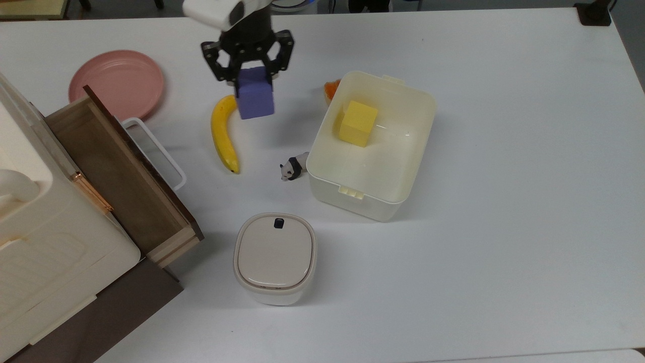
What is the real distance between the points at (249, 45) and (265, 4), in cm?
7.3
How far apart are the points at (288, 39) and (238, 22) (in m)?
0.098
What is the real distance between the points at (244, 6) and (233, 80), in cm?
16.1
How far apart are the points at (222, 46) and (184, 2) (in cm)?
10.8
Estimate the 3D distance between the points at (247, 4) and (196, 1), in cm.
6.1
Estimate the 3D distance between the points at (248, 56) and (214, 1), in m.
0.143
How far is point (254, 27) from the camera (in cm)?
61.4
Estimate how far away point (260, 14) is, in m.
0.603
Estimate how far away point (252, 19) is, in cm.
60.3
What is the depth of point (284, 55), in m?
0.697
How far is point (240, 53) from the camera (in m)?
0.660
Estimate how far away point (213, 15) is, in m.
0.539
